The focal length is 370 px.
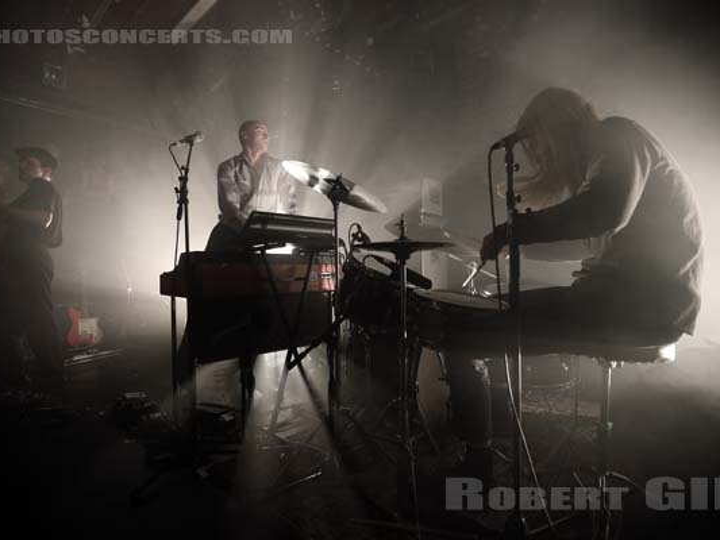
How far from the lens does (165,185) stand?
7.20 meters

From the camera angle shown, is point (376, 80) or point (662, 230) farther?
point (376, 80)

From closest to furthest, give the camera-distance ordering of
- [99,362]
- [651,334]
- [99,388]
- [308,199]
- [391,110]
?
1. [651,334]
2. [99,388]
3. [99,362]
4. [391,110]
5. [308,199]

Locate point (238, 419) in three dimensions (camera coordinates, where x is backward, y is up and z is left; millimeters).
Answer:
(-2931, -1189, 973)

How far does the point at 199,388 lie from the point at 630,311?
3613 mm

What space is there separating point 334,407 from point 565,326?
149cm

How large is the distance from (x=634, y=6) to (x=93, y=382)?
22.5ft

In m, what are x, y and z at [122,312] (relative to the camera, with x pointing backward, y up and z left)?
(-5.50, -0.64, 3.60)

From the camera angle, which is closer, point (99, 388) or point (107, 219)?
point (99, 388)

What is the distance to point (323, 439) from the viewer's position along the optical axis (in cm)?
268

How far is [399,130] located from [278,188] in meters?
2.81

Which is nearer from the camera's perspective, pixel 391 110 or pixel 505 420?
pixel 505 420

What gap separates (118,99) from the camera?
644 centimetres

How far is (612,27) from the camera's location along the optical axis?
12.8 ft

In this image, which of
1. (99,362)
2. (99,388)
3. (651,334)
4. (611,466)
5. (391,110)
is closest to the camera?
(651,334)

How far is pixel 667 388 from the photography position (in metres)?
2.94

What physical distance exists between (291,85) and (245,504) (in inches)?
236

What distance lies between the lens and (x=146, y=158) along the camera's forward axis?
6884 millimetres

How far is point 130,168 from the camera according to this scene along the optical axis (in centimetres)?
665

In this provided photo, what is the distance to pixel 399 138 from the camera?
6.28 metres

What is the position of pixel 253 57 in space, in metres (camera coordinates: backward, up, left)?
(-5.65, 3.27, 1.65)

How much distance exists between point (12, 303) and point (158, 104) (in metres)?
4.78

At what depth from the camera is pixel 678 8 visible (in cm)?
342
